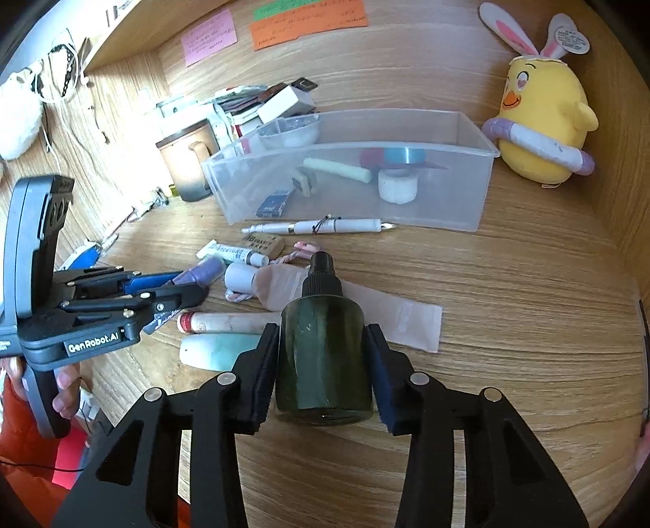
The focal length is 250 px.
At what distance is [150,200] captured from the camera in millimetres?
419

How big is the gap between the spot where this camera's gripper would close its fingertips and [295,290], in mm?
40

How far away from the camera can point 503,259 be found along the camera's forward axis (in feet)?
0.51

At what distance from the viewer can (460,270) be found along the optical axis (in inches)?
6.26

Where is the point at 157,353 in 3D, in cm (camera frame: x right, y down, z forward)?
(-12.6, 6.4, 15.6)

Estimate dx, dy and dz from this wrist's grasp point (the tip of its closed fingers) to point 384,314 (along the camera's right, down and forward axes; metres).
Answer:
(0.036, -0.011, 0.012)

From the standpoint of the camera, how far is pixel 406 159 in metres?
0.16

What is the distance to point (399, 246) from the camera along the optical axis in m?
0.19

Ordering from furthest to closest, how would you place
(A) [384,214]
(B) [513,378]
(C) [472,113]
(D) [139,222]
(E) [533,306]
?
1. (D) [139,222]
2. (C) [472,113]
3. (A) [384,214]
4. (E) [533,306]
5. (B) [513,378]

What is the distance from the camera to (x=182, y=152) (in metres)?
0.28

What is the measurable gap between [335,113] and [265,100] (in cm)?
13.2

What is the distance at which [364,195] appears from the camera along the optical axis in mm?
195

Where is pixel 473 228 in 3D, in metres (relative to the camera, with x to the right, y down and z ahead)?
(0.127, -0.035, 0.179)

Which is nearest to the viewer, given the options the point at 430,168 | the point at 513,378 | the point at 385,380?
the point at 385,380

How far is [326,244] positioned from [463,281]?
0.365ft

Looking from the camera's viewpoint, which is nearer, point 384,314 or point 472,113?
point 384,314

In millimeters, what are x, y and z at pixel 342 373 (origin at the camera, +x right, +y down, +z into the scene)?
(8, 38, 87)

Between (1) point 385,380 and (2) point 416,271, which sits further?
(2) point 416,271

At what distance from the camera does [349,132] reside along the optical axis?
0.970 ft

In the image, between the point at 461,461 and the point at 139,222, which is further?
the point at 139,222

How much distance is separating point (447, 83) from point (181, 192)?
0.45 meters

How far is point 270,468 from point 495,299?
0.544 feet

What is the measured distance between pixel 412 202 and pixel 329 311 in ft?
0.42

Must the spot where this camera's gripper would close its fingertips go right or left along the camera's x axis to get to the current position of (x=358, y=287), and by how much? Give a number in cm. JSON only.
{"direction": "right", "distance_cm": 2.3}

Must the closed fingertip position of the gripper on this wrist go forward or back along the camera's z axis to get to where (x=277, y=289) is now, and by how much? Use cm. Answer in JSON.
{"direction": "forward", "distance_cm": 3.0}

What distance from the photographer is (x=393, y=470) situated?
84mm
